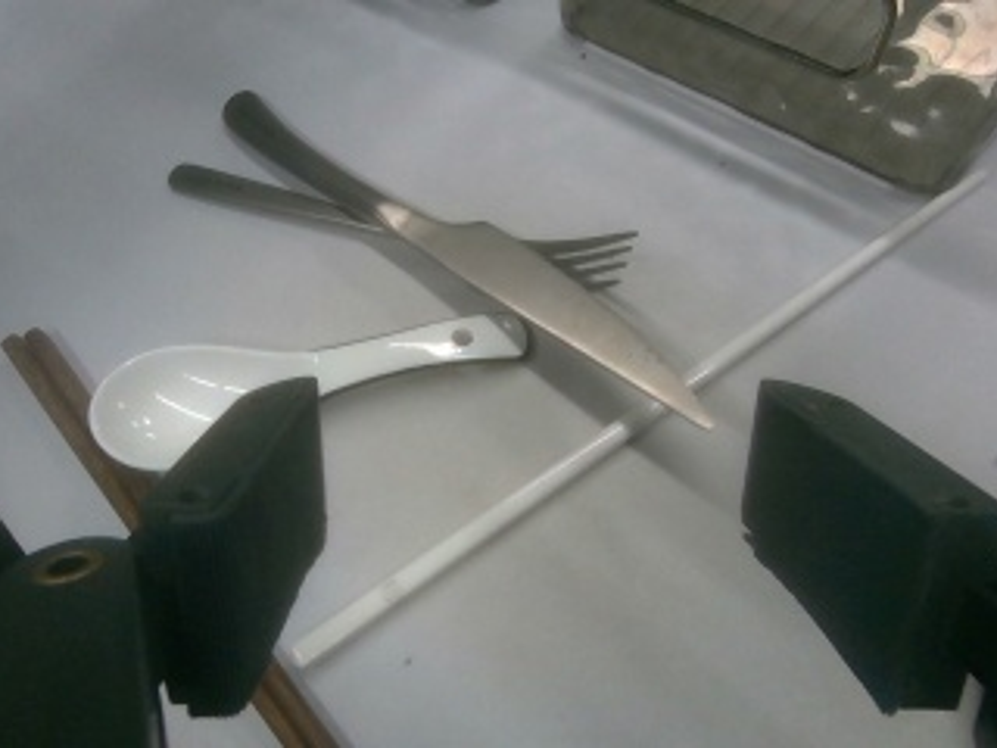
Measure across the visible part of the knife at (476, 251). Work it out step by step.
Real size ≈ 1.8 cm
Edges: (462, 276), (491, 228)
Size in pixels = √((491 - 462)² + (276 - 228)²) = 56 px
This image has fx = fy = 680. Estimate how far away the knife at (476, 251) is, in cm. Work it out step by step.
Depth = focal length · real size / size in pixels = 680 · 1.8 / 56 = 21.9 cm
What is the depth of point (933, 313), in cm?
19.1
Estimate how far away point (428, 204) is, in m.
0.24
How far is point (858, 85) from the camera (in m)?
0.19
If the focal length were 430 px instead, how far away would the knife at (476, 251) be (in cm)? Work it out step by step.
Depth = focal length · real size / size in pixels = 430 · 1.8 / 56 = 13.8 cm
